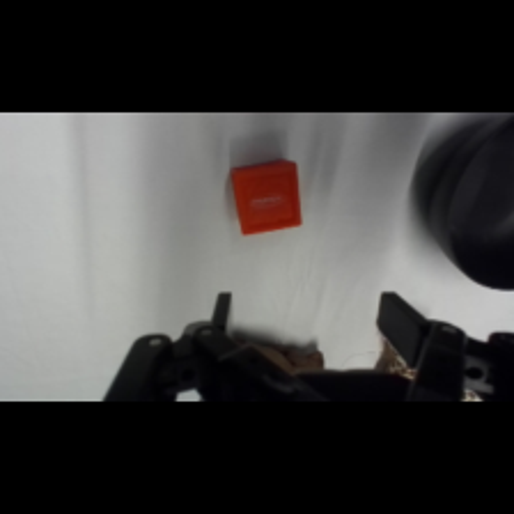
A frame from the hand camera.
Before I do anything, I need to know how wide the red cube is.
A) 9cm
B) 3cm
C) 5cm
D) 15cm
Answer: C
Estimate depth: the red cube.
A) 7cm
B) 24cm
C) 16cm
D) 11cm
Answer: B
